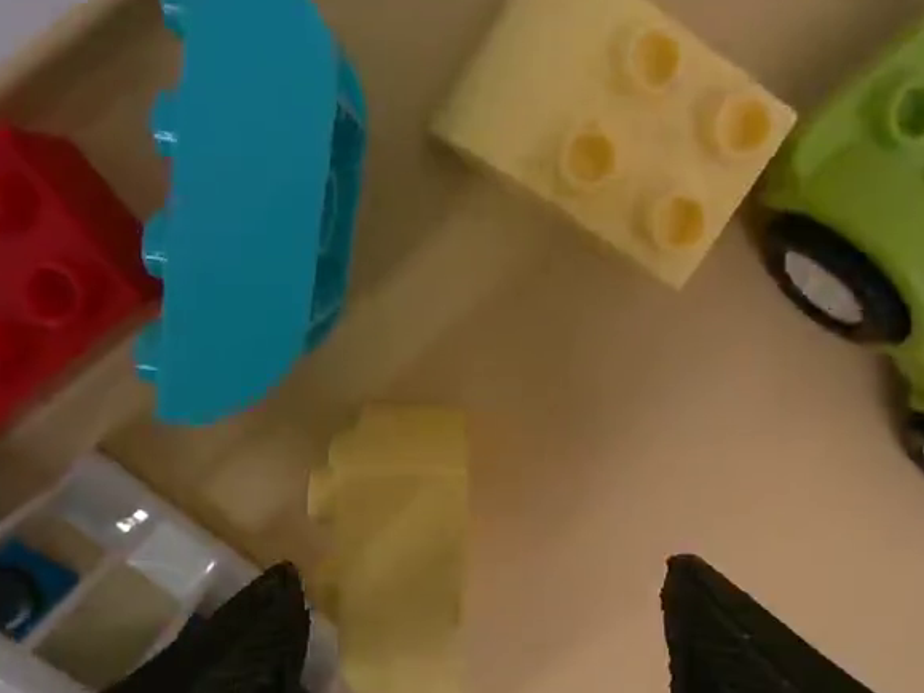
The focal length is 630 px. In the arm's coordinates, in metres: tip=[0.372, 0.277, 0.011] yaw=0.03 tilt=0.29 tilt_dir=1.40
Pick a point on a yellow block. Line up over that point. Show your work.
Yellow block: at (399, 577)
Spot straight below the gripper: (478, 509)
Error right in the image ≈ -0.014 m
Error up in the image ≈ 0.001 m
Image right, in the arm's axes = (cos(yaw), sin(yaw)) = (cos(0.03), sin(0.03)) = (1.000, 0.030)
Image up, in the arm's axes = (-sin(yaw), cos(yaw)) = (-0.030, 1.000)
Move = error right · image right + error up · image up = -0.014 · (1.000, 0.030) + 0.001 · (-0.030, 1.000) = (-0.014, 0.001) m
New position = tip + move = (0.372, 0.277) + (-0.014, 0.001) = (0.358, 0.278) m
Distance to move = √((-0.014)² + 0.001²) = 0.014 m
Already lined up (within 0.02 m)? 0.014 < 0.02, so yes
